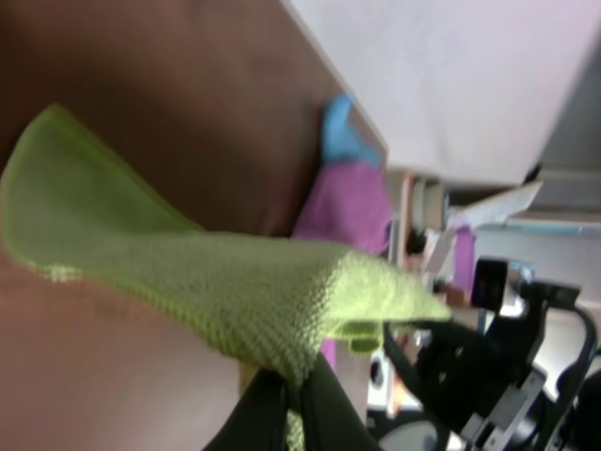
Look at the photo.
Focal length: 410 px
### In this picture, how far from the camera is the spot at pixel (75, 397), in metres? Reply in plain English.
The spot at pixel (75, 397) is at a depth of 0.249 metres.

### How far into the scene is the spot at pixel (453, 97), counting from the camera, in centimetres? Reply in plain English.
From where the picture was taken, the spot at pixel (453, 97) is about 78.0 centimetres away.

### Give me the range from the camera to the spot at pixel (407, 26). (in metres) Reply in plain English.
The spot at pixel (407, 26) appears at a camera distance of 0.571 metres.

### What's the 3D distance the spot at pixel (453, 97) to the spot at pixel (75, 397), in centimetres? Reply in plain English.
The real-world distance between the spot at pixel (453, 97) and the spot at pixel (75, 397) is approximately 77.1 centimetres.

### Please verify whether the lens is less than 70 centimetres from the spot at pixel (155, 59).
Yes.

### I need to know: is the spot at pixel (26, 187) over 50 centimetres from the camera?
No.

